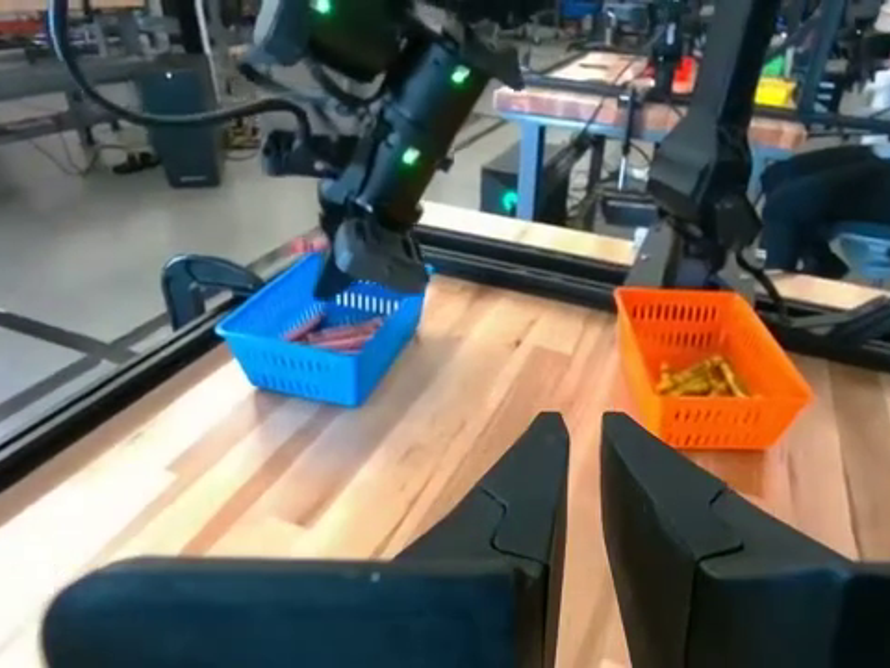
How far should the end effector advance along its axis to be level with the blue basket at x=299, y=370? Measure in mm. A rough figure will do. 296mm
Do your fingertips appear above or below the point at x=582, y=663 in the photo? Above
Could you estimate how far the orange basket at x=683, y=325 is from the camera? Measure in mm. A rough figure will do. 521mm
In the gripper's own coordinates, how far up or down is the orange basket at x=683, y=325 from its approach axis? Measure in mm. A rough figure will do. Down: 112mm
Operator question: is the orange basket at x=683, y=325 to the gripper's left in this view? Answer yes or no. No
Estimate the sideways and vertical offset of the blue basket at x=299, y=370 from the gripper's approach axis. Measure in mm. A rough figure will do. Left: 177mm; down: 111mm
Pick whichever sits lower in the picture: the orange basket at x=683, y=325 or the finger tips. The finger tips
